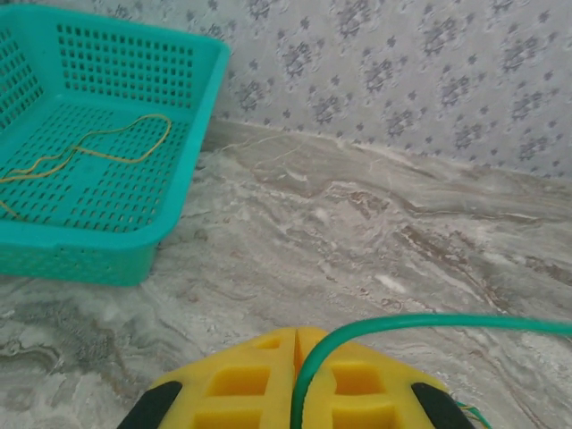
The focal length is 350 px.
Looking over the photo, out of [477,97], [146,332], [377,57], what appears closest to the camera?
[146,332]

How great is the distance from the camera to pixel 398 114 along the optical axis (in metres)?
0.530

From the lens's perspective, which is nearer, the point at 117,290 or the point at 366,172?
the point at 117,290

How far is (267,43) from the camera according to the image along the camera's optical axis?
459 millimetres

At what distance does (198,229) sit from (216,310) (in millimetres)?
95

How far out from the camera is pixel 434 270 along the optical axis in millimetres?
384

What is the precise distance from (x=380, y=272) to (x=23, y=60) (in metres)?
0.482

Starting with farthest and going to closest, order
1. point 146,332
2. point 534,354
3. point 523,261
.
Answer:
point 523,261 → point 534,354 → point 146,332

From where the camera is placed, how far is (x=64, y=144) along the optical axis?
16.04 inches

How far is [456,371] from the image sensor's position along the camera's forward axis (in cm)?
30.4

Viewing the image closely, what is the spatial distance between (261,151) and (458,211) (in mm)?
276

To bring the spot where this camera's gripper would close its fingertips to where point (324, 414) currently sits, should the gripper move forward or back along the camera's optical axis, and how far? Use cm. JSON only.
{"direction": "back", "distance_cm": 3.8}

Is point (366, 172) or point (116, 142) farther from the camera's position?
point (366, 172)

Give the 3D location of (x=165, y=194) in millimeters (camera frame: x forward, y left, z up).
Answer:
(379, 135, 22)

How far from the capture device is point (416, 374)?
6.6cm

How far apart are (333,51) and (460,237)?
0.955ft

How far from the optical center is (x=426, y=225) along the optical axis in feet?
1.423

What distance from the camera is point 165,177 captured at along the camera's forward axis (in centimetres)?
39.7

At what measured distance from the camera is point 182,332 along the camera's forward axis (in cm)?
28.4

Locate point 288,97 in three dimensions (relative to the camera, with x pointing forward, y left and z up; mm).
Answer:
(513, 3, 172)

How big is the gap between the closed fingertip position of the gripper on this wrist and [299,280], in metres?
0.251

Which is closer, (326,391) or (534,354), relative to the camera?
(326,391)

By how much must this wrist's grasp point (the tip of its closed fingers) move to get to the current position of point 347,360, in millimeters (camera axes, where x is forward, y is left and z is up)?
(-21, -10, 5)

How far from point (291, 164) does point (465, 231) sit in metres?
0.237

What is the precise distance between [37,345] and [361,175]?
393 mm

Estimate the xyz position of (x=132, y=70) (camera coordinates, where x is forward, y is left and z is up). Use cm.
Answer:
(45.7, 20.7, 19.0)

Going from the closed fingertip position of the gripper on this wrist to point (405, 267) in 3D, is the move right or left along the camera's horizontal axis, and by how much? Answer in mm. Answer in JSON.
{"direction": "right", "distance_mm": 123}
